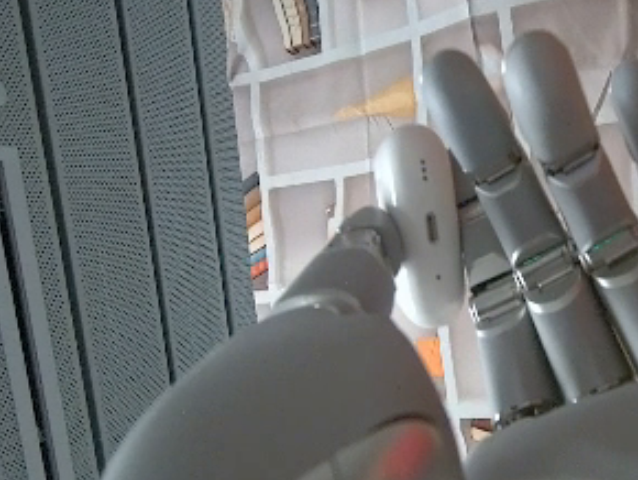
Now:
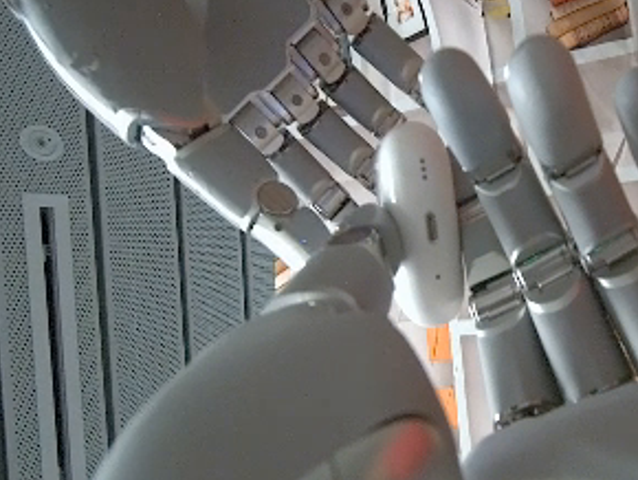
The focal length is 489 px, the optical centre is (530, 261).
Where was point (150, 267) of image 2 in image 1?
[116, 223]
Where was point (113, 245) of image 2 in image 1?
[72, 200]
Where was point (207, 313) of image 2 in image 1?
[180, 274]
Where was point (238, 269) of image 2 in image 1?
[210, 224]
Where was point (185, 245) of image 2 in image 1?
[152, 202]
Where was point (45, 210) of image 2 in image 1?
out of view
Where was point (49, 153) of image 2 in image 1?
out of view
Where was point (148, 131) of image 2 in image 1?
moved
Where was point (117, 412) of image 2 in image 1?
[93, 373]
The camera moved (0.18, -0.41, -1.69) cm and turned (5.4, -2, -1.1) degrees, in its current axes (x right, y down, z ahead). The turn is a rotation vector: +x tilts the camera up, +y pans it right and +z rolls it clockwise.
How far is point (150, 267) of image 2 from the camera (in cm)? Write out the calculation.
Match in image 1: (116, 223)
Lens distortion: small
Corrected for the turn = (116, 223) rotated by (-5.4, 2, 1.1) degrees = (146, 262)
Shift in y = 262 - 267 = -5 px, too small to triangulate
Estimated depth ~ 128.7 cm
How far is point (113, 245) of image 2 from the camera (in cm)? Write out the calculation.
Match in image 1: (72, 200)
Lens distortion: small
Corrected for the turn = (72, 200) rotated by (-5.4, 2, 1.1) degrees = (107, 239)
Shift in x = 107 - 113 = -6 px, too small to triangulate
Estimated depth ~ 120.7 cm
